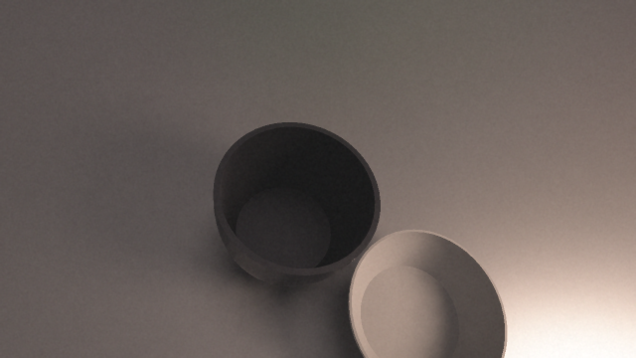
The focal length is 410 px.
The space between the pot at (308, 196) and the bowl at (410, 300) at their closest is 0.006 meters.
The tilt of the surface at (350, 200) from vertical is 10 degrees.
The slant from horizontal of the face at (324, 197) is 68 degrees.
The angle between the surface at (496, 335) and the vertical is 17 degrees.
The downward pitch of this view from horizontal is 59 degrees.
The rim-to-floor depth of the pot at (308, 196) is 0.068 meters.
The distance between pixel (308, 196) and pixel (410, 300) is 0.115 meters.
